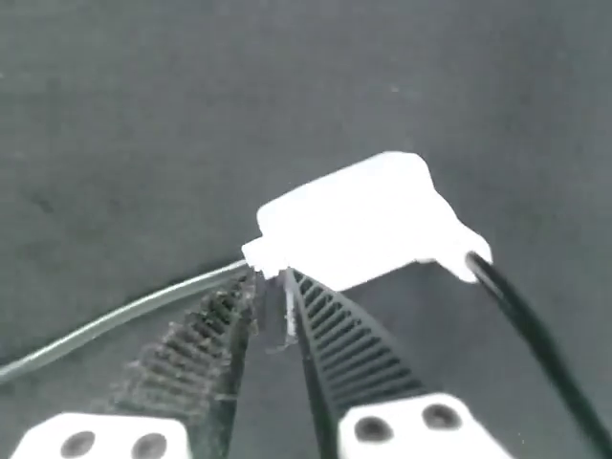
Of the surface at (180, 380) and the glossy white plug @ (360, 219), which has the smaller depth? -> surface at (180, 380)
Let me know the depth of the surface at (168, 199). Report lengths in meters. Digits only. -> 0.129
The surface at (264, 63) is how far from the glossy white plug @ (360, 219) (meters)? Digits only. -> 0.055
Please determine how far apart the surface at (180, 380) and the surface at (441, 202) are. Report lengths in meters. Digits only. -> 0.094
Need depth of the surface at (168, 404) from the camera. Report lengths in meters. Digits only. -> 0.082
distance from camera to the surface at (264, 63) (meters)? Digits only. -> 0.128
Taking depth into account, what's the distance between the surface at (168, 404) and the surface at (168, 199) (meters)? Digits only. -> 0.065
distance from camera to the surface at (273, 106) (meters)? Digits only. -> 0.130
